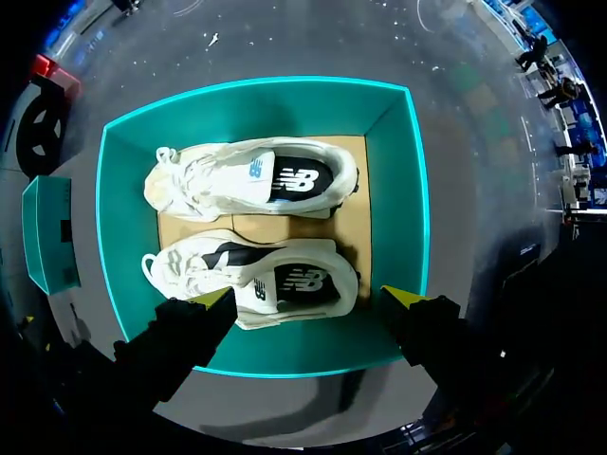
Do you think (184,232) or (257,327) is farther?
(184,232)

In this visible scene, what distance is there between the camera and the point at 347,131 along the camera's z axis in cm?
27.4

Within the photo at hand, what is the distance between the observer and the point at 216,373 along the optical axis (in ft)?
0.517

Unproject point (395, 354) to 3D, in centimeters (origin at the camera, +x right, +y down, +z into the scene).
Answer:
(10.2, 15.4, 17.3)

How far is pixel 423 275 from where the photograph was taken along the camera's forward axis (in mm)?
169

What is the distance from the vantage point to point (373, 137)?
0.260 meters

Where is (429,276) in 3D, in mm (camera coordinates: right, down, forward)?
(235, 109, 321)

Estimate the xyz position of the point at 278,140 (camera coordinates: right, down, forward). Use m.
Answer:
(-0.030, -0.086, 0.209)

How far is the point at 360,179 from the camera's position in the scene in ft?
0.976

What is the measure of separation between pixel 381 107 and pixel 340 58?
205mm

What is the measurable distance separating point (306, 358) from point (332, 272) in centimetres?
10.9

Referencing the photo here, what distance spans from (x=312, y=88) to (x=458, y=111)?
0.401 m

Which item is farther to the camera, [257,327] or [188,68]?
[188,68]

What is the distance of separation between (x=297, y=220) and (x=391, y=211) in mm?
134

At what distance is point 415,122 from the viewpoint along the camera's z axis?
16.2 cm

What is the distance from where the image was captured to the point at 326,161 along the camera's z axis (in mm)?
228

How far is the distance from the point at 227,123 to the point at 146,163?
0.162 meters

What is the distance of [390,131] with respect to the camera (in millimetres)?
209

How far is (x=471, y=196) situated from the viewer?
0.325 metres

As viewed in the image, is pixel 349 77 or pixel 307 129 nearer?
pixel 307 129

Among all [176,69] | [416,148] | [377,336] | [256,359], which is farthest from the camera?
[176,69]

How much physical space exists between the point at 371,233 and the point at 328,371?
208mm

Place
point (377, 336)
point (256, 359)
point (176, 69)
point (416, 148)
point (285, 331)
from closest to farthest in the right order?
point (416, 148), point (256, 359), point (377, 336), point (285, 331), point (176, 69)
